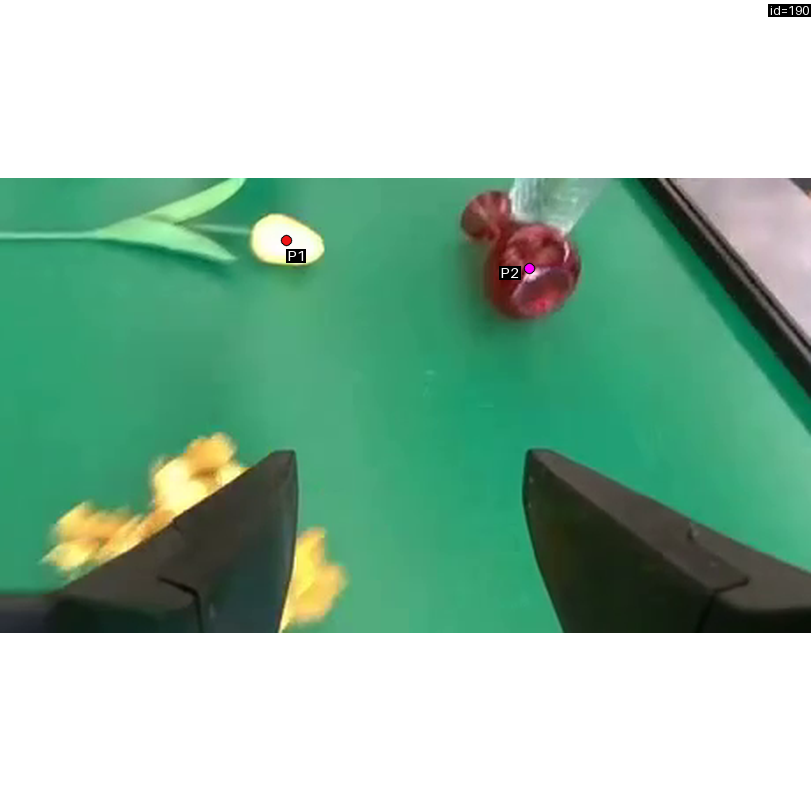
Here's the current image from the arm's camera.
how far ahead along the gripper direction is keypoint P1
0.330 metres
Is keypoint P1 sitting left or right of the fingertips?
left
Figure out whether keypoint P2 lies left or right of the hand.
right
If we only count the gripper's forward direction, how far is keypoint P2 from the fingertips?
0.310 metres
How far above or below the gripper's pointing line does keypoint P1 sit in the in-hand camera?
0.008 metres up
